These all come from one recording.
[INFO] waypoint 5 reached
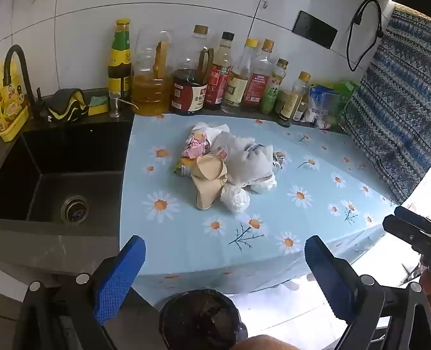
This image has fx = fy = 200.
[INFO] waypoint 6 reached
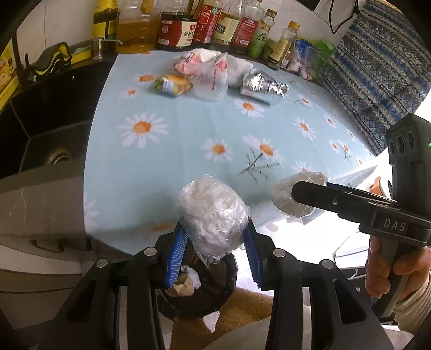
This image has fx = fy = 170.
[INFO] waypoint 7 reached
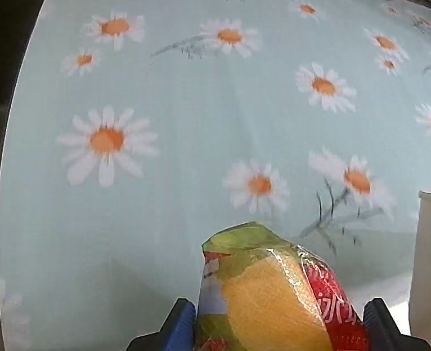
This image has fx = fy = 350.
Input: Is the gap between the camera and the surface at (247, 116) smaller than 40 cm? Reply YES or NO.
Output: YES.
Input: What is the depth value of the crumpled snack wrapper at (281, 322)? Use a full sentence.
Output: In this image, the depth of the crumpled snack wrapper at (281, 322) is roughly 10.1 cm.
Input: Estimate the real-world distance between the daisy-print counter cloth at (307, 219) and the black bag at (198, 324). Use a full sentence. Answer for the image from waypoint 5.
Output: Between the daisy-print counter cloth at (307, 219) and the black bag at (198, 324), the distance is 54.7 cm.
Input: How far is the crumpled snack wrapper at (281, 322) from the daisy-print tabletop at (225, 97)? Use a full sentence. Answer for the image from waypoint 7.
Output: A string stretched from the crumpled snack wrapper at (281, 322) to the daisy-print tabletop at (225, 97) would measure 19.0 cm.
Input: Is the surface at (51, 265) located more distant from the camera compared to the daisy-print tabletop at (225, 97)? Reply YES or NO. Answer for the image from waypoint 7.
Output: NO.
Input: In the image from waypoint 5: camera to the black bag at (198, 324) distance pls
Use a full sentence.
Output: From where the picture was taken, the black bag at (198, 324) is about 57.2 cm away.
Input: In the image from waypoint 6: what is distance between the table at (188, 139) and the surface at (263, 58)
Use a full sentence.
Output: A string stretched from the table at (188, 139) to the surface at (263, 58) would measure 50.6 cm.
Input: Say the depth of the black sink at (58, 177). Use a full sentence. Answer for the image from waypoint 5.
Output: The distance between the lens and the black sink at (58, 177) is 52.9 cm.
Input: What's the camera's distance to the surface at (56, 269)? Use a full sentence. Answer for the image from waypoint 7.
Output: Measured from the camera, the surface at (56, 269) is 16.9 cm away.
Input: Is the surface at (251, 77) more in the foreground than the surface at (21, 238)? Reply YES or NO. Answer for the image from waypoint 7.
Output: NO.
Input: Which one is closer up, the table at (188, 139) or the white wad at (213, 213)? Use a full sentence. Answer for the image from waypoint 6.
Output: In the comparison between the table at (188, 139) and the white wad at (213, 213), the closer to the camera is the white wad.
